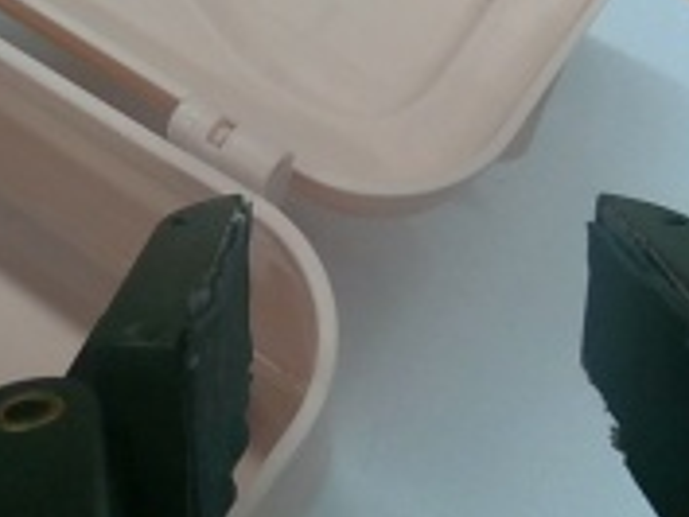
Compare pixel x=469, y=207 with pixel x=375, y=172: which one is closer to the camera?
Options: pixel x=469, y=207 | pixel x=375, y=172
pixel x=375, y=172
What is the depth value of pixel x=29, y=305?
Options: 10.2 inches | 4.8 inches
10.2 inches
camera distance: pixel x=570, y=106 less than pixel x=628, y=483?
Options: No | Yes
No
Give the depth of pixel x=352, y=309 relative to the camera.
Options: 2.3 inches | 3.7 inches | 6.2 inches | 10.2 inches
10.2 inches
